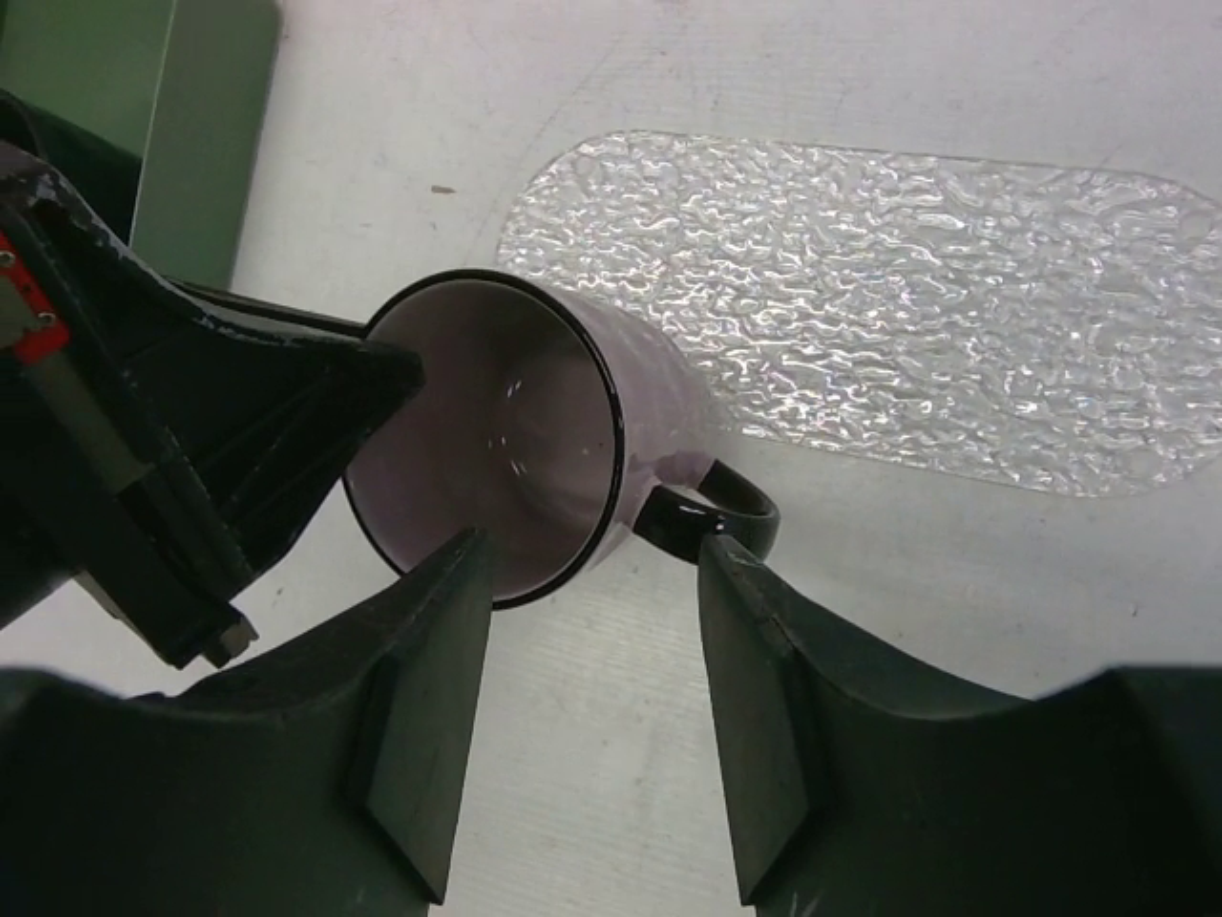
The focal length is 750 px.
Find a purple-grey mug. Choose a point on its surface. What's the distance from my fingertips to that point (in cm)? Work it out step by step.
Where the fingertips would meet: at (592, 550), depth ≈ 14.9 cm
Purple-grey mug: at (562, 425), depth ≈ 26.0 cm
Ahead = object depth - fingertip depth = 26.0 - 14.9 = 11.1 cm
Right of the fingertips ≈ -1.3 cm
Down from the fingertips ≈ -2.9 cm
Straight-line distance = √(ahead² + right² + down²) = √(11.1² + (-1.3)² + (-2.9)²) = 11.5 cm
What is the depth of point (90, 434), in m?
0.123
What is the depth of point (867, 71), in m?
0.292
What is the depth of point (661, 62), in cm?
31.6
